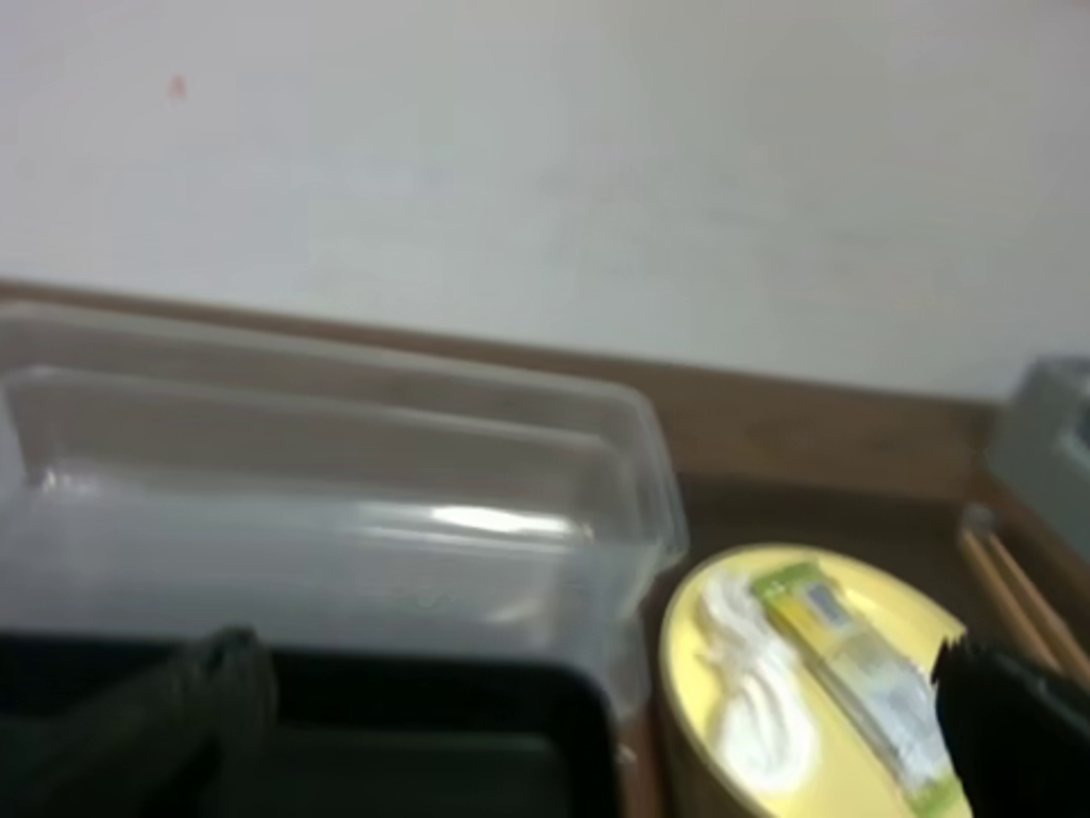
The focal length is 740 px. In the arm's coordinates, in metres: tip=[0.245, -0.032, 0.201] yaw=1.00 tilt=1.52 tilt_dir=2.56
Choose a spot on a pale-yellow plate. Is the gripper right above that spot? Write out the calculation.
Pale-yellow plate: at (909, 621)
Where the gripper would land: below the picture
Error right in the picture ≈ 0.214 m
Error up in the picture ≈ 0.236 m
Picture right, in the arm's axes = (cos(yaw), sin(yaw)) = (cos(1.00), sin(1.00)) = (0.540, 0.841)
Picture up, in the arm's axes = (-sin(yaw), cos(yaw)) = (-0.841, 0.540)
Move = error right · picture right + error up · picture up = 0.214 · (0.540, 0.841) + 0.236 · (-0.841, 0.540) = (-0.083, 0.307) m
Goal = tip + move = (0.245, -0.032) + (-0.083, 0.307) = (0.162, 0.275) m
Length of the move = √((-0.083)² + 0.307²) = 0.318 m
Lined up (within 0.02 m)? 0.318 ≥ 0.02, so no
